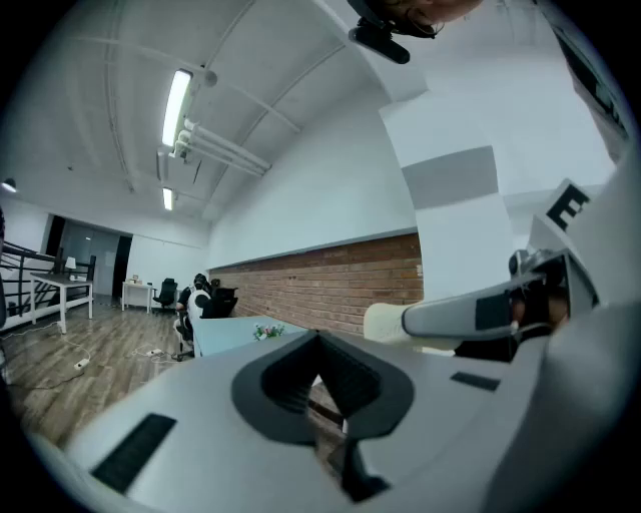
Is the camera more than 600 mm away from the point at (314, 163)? yep
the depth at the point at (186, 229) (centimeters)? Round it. 395 cm
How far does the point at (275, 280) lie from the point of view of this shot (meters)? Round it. 1.63 m
